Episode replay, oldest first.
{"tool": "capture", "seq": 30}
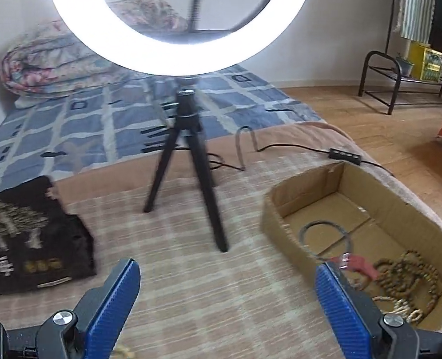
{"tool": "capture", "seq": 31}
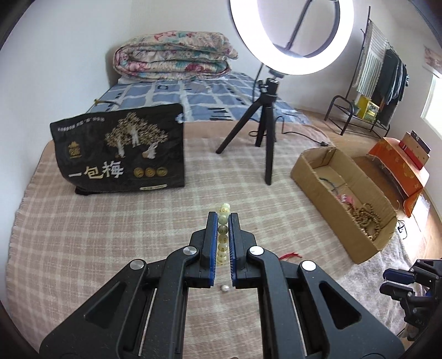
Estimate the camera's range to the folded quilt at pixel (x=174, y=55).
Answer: 78.0 centimeters.
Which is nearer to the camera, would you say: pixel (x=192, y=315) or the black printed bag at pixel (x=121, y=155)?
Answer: Pixel (x=192, y=315).
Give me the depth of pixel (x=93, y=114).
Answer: 18.0 centimeters.
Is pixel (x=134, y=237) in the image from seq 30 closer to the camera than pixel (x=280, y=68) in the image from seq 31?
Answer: No.
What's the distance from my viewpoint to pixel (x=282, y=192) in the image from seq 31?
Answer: 32.5 centimeters.
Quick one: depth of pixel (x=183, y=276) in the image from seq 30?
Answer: 31.2 centimeters.
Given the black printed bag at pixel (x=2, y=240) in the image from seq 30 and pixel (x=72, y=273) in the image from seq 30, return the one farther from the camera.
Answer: Pixel (x=72, y=273) in the image from seq 30.
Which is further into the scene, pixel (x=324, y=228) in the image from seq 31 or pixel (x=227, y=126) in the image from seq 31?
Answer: Pixel (x=227, y=126) in the image from seq 31.
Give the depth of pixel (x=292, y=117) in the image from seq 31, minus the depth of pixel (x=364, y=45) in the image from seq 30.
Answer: -112.2 centimeters.
